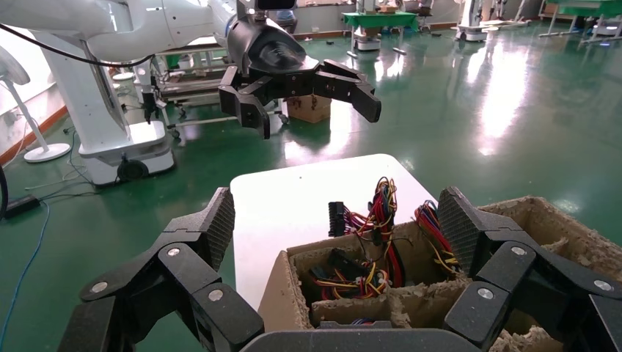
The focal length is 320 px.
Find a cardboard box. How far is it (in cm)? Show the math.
Location: (309, 106)
Edges: (287, 108), (330, 108)
Apparent size = 330 - 287 = 43 px
Physical size: about 44.8 cm
Distance from the camera = focal length * physical size / apparent size = 320 * 44.8 / 43 = 333.4 cm
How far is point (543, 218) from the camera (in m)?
0.457
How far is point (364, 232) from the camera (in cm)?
41.4
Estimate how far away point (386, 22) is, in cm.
555.1
